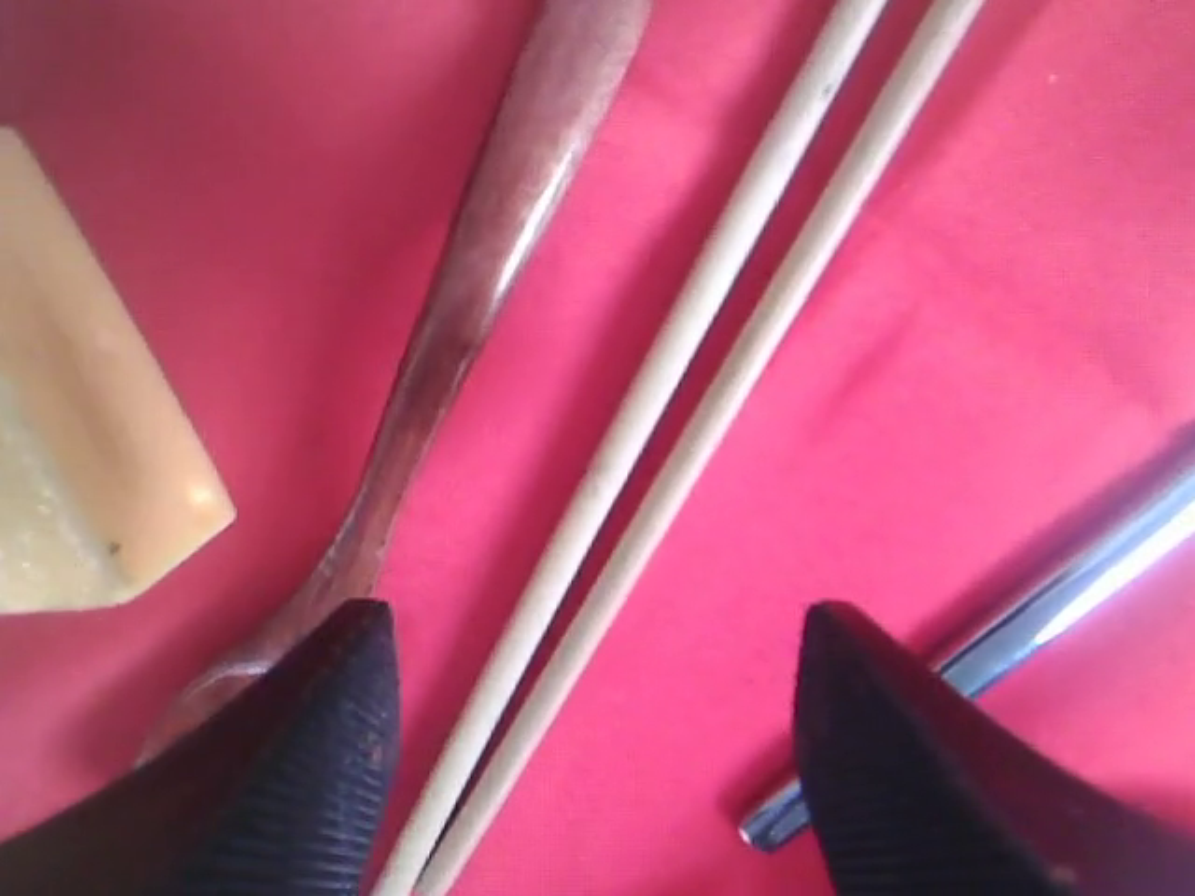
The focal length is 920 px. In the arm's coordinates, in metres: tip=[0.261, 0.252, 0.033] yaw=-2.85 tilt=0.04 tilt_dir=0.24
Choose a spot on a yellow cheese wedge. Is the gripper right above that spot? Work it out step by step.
Yellow cheese wedge: pixel (114, 493)
Where the gripper would land: (609, 524)
Gap right in the image ≈ -0.073 m
Gap up in the image ≈ 0.014 m
Image right, in the arm's axes = (cos(yaw), sin(yaw)) = (cos(-2.85), sin(-2.85)) = (-0.958, -0.287)
Image up, in the arm's axes = (-sin(yaw), cos(yaw)) = (0.287, -0.958)
Move = gap right · image right + gap up · image up = -0.073 · (-0.958, -0.287) + 0.014 · (0.287, -0.958) = (0.074, 0.008) m
Target = tip + move = (0.261, 0.252) + (0.074, 0.008) = (0.335, 0.260) m
Length of the move = √(0.074² + 0.008²) = 0.074 m
Lined up (within 0.02 m)? 0.074 ≥ 0.02, so no
